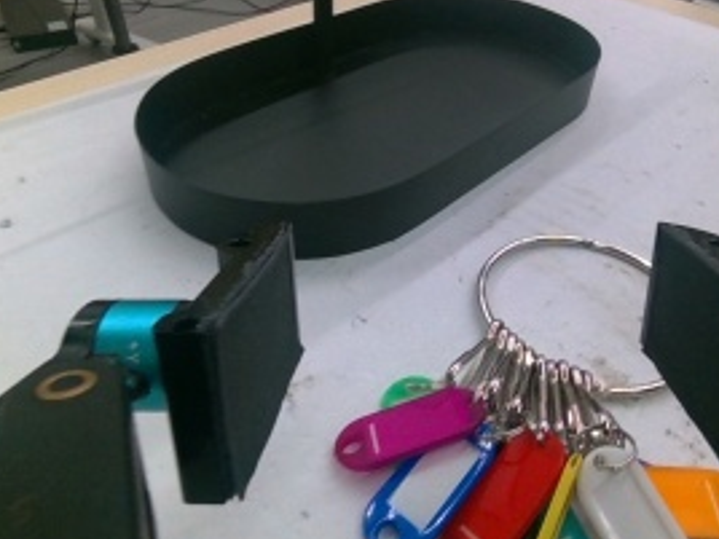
Checking: how far is the surface at [460, 419] from the surface at [205, 63]? 23.9 centimetres
Depth order question: does the surface at [460, 419] come after the surface at [712, 172] going away from the camera? (yes/no) No
How far from the surface at [613, 175] is the surface at [384, 30]? 19.4 centimetres
What is the depth value of the surface at [604, 269]? 24.6 centimetres
Which one is less deep in the scene, the surface at [205, 63] or the surface at [384, 30]? The surface at [205, 63]
How far away from the viewer does the surface at [613, 175] sit? 29.9 centimetres
Checking: how far is the surface at [712, 172] from the surface at [714, 213]? 4.0 centimetres
Tell me the distance from the viewpoint to the surface at [714, 213]. 27.5 centimetres
